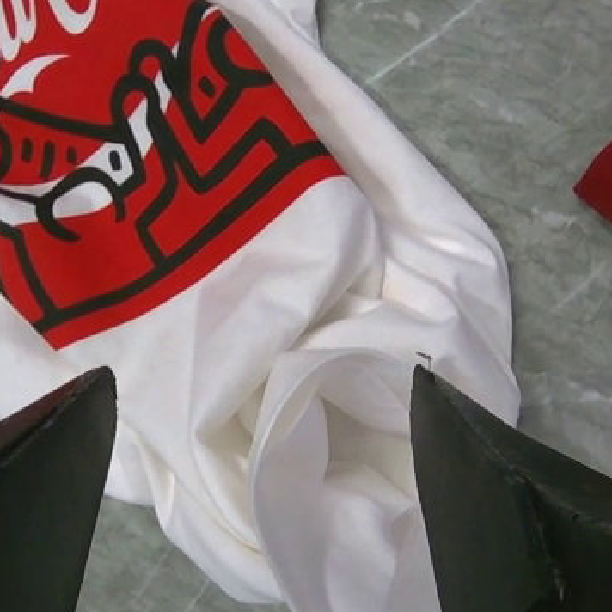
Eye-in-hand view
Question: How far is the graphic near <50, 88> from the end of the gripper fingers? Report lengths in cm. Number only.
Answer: 22.3

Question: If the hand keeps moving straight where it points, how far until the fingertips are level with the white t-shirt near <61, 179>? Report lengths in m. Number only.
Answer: 0.168

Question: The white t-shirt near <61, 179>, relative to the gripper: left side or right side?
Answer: left

